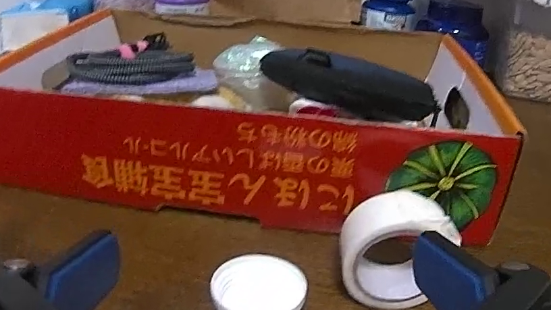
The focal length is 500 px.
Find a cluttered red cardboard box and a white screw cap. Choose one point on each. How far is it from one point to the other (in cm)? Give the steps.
Cluttered red cardboard box: at (241, 165), depth ≈ 25.8 cm
White screw cap: at (259, 294), depth ≈ 20.3 cm
Difference in the image plane ≈ 5.1 cm
Depth difference = 25.8 - 20.3 = 5.5 cm
Straight-line distance = √(difference in the image plane² + depth difference²) = √(5.1² + 5.5²) = 7.5 cm
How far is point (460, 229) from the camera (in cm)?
25.6
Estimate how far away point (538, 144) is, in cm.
39.3
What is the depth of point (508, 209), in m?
0.300
